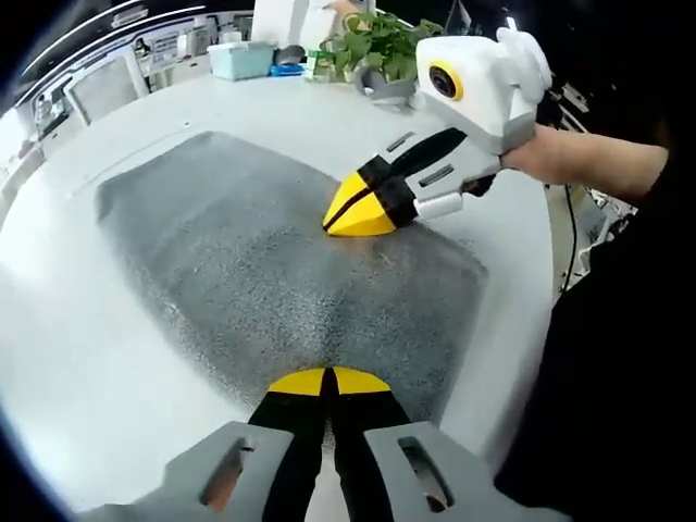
The depth of the point at (460, 102) is 10.0cm.
From the point at (460, 102) to the towel located at (261, 249) it is 16.5cm.
Between the towel located at (261, 249) and the point at (414, 375), the one that comes first in depth is the point at (414, 375).
